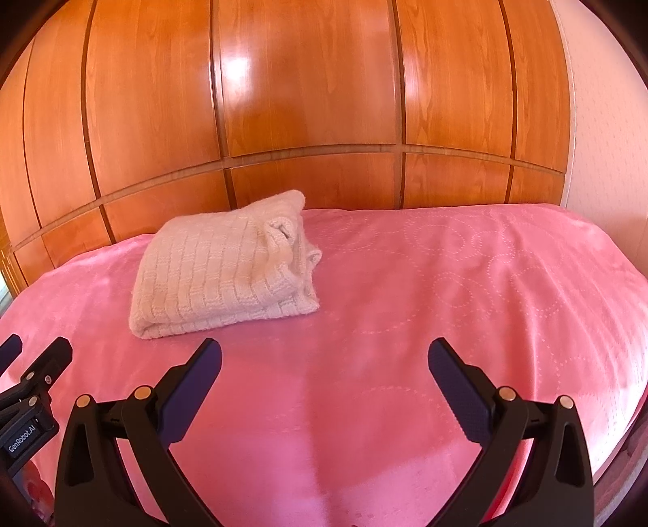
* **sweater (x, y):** (227, 267)
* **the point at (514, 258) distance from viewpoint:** 33.5cm
